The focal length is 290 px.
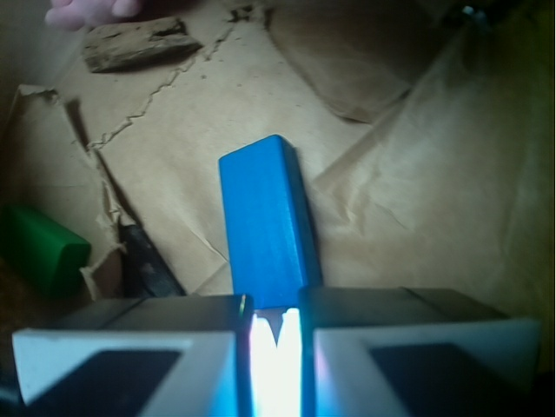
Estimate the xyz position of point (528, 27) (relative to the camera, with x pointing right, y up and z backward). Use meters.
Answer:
(0.102, 0.072, -0.094)

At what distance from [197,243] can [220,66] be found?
8.5cm

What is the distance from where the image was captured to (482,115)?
0.324ft

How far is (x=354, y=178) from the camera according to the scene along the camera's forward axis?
0.111 meters

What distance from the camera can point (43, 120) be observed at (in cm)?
15.8

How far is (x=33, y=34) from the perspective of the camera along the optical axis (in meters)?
0.153

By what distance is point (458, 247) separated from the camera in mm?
99

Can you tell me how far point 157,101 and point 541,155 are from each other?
0.166m

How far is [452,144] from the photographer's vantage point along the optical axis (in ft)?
0.332

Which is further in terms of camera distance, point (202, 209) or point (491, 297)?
point (202, 209)

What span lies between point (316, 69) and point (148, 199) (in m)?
0.097

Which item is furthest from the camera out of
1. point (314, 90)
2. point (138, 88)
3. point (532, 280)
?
point (138, 88)

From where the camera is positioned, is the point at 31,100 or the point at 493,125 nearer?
the point at 493,125

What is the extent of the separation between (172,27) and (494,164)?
0.152m

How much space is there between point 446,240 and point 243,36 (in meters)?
0.124

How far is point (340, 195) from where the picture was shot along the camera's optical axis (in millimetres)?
111

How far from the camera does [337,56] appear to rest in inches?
4.57

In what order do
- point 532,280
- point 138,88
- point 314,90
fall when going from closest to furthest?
point 532,280 → point 314,90 → point 138,88

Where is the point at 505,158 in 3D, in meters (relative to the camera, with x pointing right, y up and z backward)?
(0.086, 0.019, -0.096)

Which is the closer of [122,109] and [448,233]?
[448,233]

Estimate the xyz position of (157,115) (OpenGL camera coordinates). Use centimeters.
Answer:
(-5.4, 4.9, -14.3)

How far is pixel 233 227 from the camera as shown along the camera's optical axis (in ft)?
0.363

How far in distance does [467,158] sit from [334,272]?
0.210 feet
